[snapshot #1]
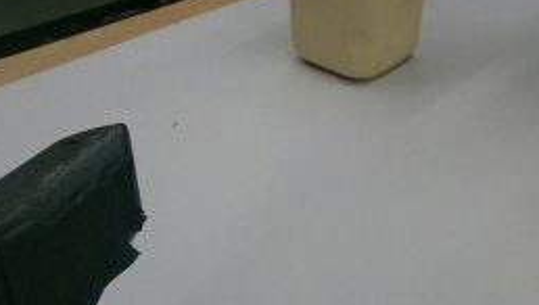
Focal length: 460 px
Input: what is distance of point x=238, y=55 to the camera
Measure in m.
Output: 0.391 meters
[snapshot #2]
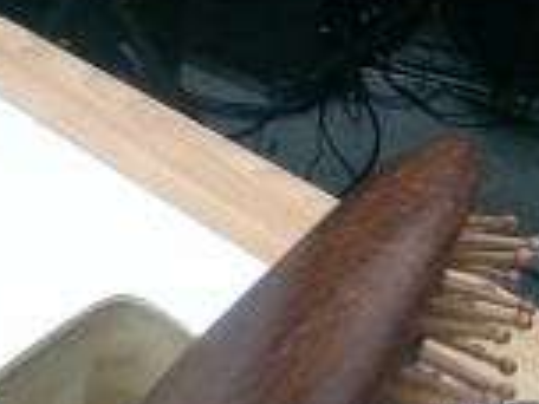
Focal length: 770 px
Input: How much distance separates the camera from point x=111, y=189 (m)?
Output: 0.471 meters
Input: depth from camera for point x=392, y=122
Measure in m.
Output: 1.799 meters
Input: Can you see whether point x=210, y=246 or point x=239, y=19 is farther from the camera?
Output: Point x=239, y=19
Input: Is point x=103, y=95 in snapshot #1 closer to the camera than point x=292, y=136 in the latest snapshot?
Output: Yes
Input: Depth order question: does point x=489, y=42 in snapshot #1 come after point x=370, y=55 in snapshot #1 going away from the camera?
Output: Yes
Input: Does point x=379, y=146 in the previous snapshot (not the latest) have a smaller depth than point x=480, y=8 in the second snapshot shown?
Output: Yes
